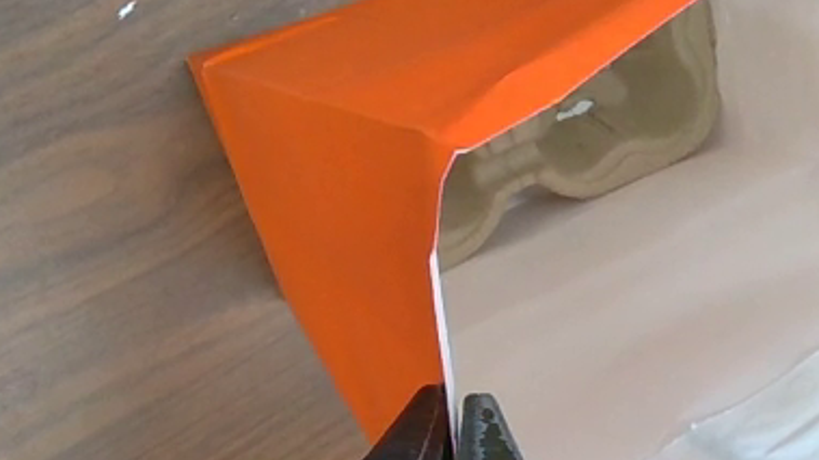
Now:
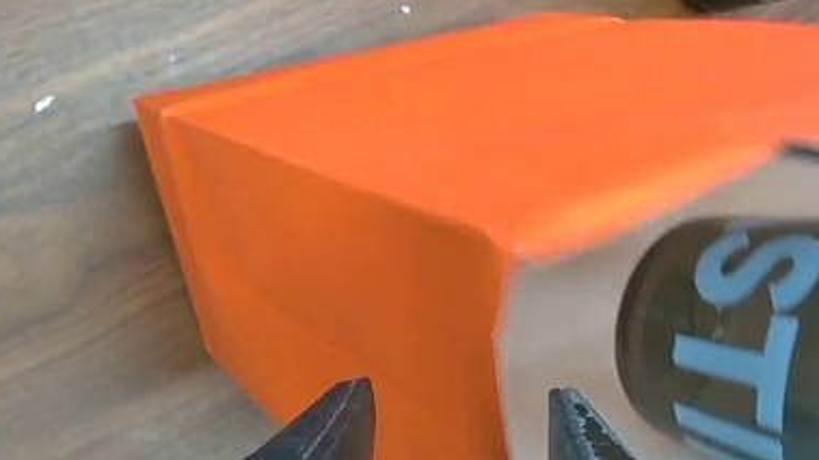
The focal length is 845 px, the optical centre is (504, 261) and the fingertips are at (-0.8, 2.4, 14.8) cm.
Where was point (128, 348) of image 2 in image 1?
[223, 257]
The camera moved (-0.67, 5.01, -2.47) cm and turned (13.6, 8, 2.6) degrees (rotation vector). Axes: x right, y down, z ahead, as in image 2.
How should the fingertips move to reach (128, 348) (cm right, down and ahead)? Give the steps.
Match in image 1: (223, 257)
Lens distortion: small
Without the rotation = (223, 257) rotated by (-13.6, -8, -2.6) degrees = (78, 485)
Parallax in y = 485 - 348 = 137 px
Pixels from centre = 485 - 261 = 224 px
Depth = (focal length * move down - pixels from centre * move ahead) / parallax = (845 * 5.01 - 224 * (-2.47)) / 137 = (4233.45 - (-553.28)) / 137 = 4786.73 / 137 = 34.9 cm
Right of the camera: about -15.7 cm
Down from the camera: about 3.6 cm
Offset = (right, down, depth) - fingertips = (-15.7, 3.6, 34.9) - (-0.8, 2.4, 14.8) = (-14.9, 1.2, 20.1) cm
Between the fingers? no
